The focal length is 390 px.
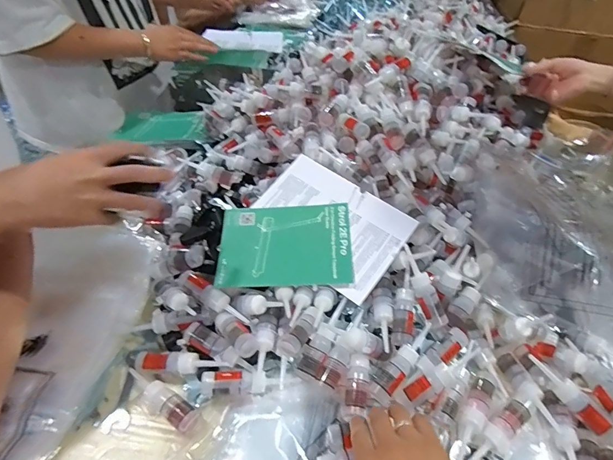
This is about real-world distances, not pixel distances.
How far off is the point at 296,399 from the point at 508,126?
2.040 feet

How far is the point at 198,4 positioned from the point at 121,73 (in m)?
0.389

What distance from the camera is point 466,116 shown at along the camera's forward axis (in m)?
0.644

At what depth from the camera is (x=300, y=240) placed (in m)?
0.543

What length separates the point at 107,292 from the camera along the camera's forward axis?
1.809 feet

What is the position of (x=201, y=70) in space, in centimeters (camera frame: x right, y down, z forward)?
(-22.1, -34.0, 86.0)

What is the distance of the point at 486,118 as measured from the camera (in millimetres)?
674

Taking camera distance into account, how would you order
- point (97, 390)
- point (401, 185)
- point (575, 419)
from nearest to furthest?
point (575, 419), point (97, 390), point (401, 185)

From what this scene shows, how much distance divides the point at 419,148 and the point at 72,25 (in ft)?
2.224

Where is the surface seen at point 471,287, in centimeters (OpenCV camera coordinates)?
(22.3, 7.7, 51.6)

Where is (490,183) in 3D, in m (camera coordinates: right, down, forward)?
(0.291, -0.073, 0.603)

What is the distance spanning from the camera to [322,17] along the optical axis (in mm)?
1129

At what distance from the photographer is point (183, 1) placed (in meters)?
1.130

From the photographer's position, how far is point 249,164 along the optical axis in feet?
2.348

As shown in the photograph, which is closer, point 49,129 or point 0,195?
point 0,195

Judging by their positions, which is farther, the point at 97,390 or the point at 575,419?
the point at 97,390

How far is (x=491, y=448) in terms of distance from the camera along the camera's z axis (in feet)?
1.327

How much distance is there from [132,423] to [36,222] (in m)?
0.243

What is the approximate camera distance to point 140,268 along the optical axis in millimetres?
565

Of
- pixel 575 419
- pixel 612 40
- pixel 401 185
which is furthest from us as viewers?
pixel 612 40

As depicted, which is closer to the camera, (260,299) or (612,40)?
(260,299)

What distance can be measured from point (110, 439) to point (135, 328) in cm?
13.0

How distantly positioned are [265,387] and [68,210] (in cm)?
27.7
